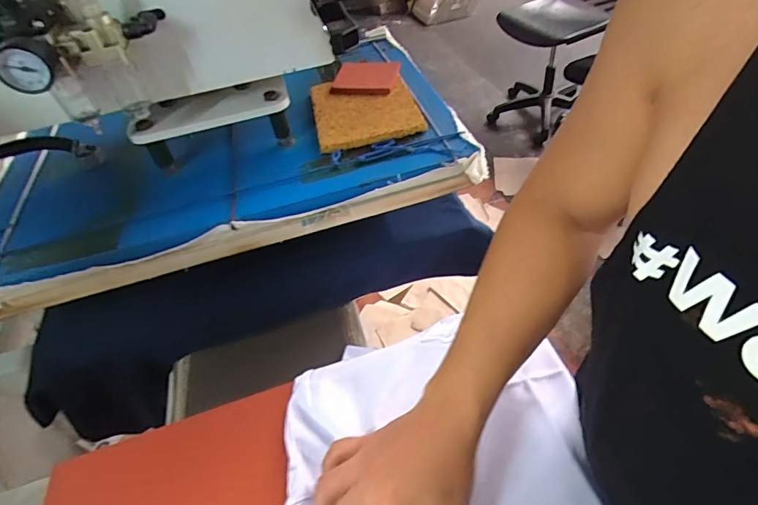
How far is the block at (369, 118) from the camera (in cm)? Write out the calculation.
Edge pixels: (315, 124), (418, 104)
Physical size ≈ 14.5 cm
Size in the image = √((418 − 315)² + (124 − 104)²) = 105 px
Focal length ≈ 430 px
Depth = focal length × physical size / size in the image = 430 × 14.5 / 105 = 59.4 cm
